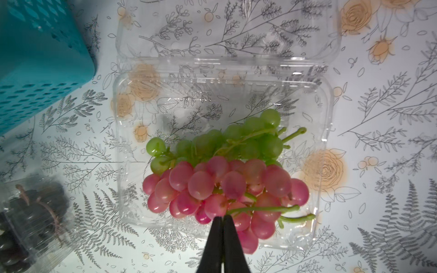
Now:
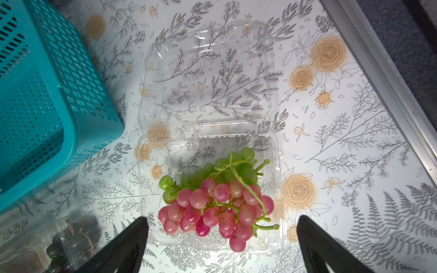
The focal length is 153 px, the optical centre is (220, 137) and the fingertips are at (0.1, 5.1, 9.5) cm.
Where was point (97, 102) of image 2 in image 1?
[54, 18]
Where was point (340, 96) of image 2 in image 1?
[404, 48]
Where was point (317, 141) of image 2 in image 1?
[359, 109]
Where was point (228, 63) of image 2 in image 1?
out of view
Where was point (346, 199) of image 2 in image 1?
[381, 184]
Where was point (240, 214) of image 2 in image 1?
[257, 204]
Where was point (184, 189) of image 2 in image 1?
[180, 161]
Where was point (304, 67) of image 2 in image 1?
[363, 0]
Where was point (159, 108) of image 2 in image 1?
[147, 44]
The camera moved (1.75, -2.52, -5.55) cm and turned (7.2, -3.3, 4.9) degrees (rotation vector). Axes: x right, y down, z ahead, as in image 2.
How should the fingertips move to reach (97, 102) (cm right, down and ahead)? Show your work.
Same point in image 1: (54, 18)
Lens distortion: small
Without the rotation = (54, 18) rotated by (-7.2, 3.3, -4.9) degrees = (76, 64)
Shift in y = 64 - 102 = -38 px
Pixels from centre = 64 - 137 = -73 px
Depth = (focal length × move down - pixels from centre × move ahead) / shift = (153 × (-2.52) - (-73) × (-5.55)) / (-38) = (-385.56 - 405.15) / (-38) = -790.71 / (-38) = 20.8 cm
Right of the camera ≈ -16.7 cm
Down from the camera ≈ -4.5 cm
Offset = (right, down, depth) - fingertips = (-16.7, -4.5, 20.8) - (0.1, 5.1, 9.5) = (-16.8, -9.6, 11.3) cm
Between the fingers? no
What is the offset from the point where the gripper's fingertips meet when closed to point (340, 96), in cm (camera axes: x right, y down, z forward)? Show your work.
Same point in image 1: (404, 48)
Lens distortion: small
Without the rotation = (404, 48) rotated by (-7.2, 3.3, -4.9) degrees = (405, 52)
Shift in x = 405 - 340 = 65 px
Pixels from centre = 405 - 220 = 185 px
Depth = (focal length × move right - pixels from centre × move ahead) / shift = (153 × 1.75 - 185 × (-5.55)) / 65 = (267.75 - (-1026.75)) / 65 = 1294.5 / 65 = 19.9 cm
Right of the camera ≈ 15.6 cm
Down from the camera ≈ -5.0 cm
Offset = (right, down, depth) - fingertips = (15.6, -5.0, 19.9) - (0.1, 5.1, 9.5) = (15.5, -10.1, 10.4) cm
Between the fingers? no
